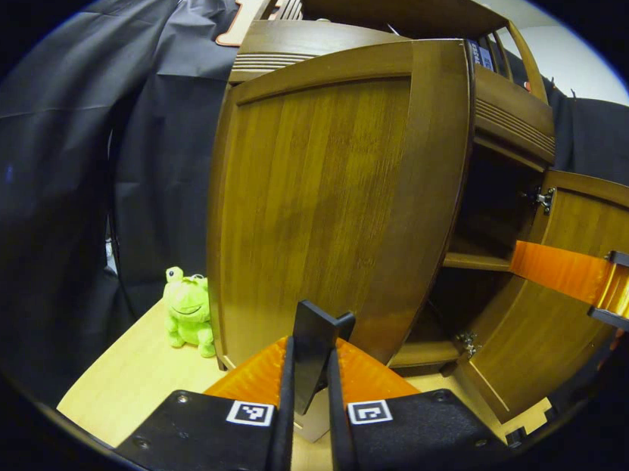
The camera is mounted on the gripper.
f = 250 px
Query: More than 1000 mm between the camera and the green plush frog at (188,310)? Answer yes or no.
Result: No
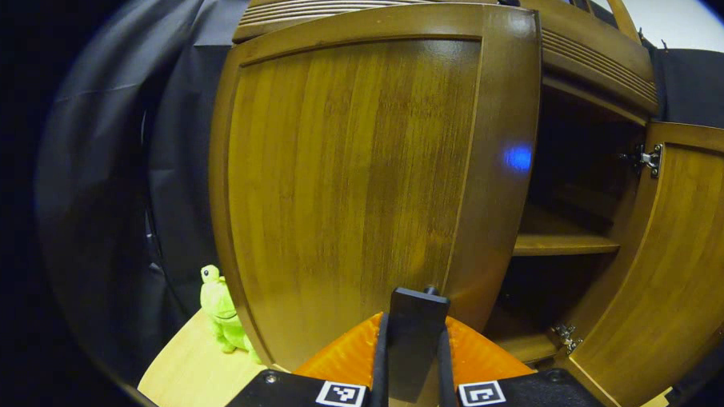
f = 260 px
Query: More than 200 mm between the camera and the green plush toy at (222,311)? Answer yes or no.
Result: Yes
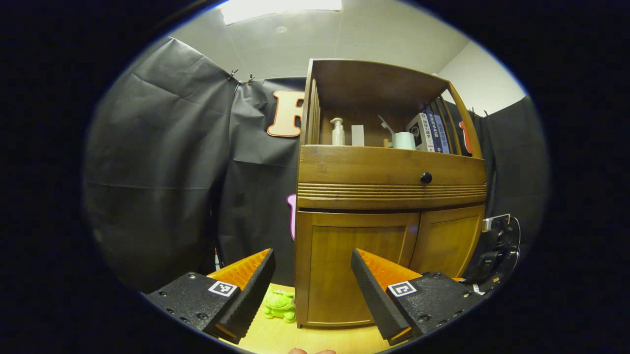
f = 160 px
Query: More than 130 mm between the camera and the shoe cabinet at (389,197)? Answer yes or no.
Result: Yes
